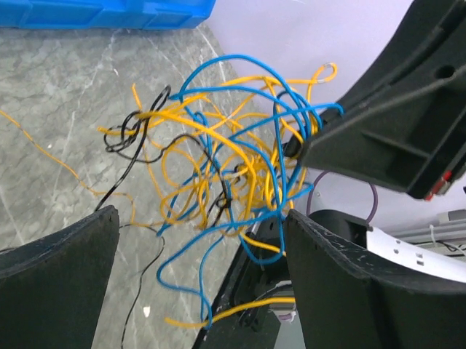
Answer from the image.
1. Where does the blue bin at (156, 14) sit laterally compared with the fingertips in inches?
left by 2.5 inches
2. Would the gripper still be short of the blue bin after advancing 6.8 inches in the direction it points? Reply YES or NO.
YES
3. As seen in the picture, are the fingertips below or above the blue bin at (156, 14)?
below
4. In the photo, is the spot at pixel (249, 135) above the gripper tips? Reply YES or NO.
YES
